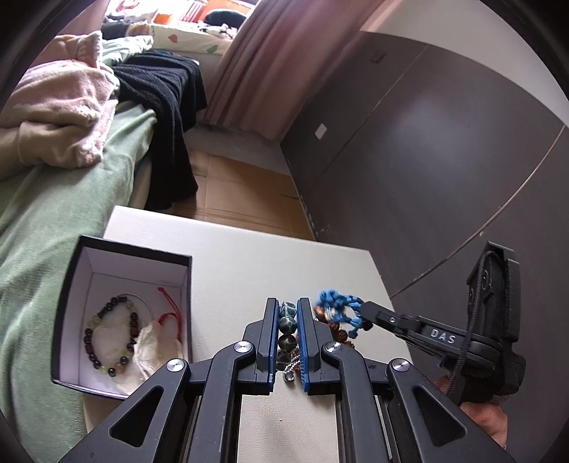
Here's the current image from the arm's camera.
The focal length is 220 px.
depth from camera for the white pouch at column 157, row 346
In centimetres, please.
13.3
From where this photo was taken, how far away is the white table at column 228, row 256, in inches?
10.0
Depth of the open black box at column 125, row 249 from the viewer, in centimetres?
14.0
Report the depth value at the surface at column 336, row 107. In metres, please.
1.075
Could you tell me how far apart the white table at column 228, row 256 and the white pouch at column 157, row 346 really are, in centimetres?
14.0
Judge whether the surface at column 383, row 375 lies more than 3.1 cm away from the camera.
Yes.
